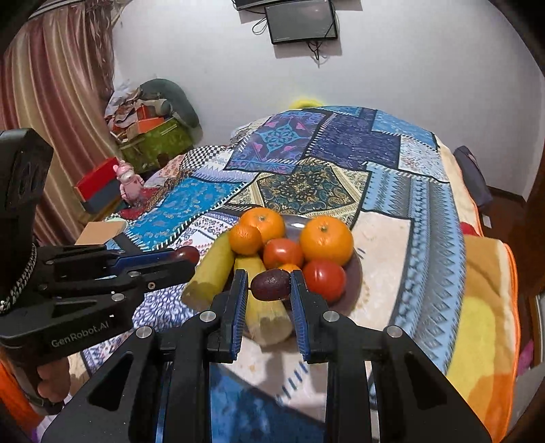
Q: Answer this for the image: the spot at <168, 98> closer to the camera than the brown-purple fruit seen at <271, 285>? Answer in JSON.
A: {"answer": false}
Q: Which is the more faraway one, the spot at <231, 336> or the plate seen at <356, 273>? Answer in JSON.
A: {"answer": "plate seen at <356, 273>"}
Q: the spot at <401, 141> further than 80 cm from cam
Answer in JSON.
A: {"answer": false}
